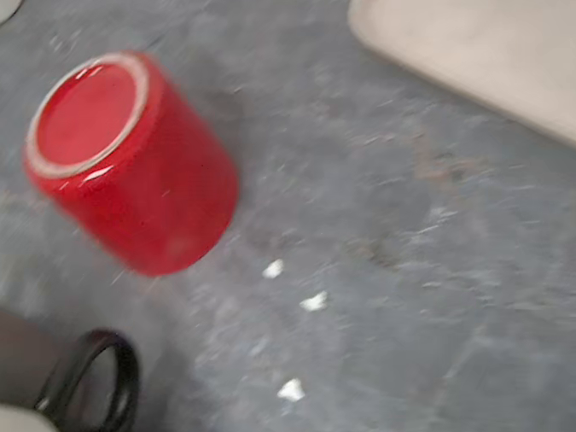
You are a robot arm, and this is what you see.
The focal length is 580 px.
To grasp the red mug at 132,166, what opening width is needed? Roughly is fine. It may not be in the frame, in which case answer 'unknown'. That'd be about 8cm.
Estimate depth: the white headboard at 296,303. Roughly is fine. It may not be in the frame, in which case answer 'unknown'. unknown
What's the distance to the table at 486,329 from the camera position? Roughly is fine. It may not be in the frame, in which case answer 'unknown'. Depth: 25cm.
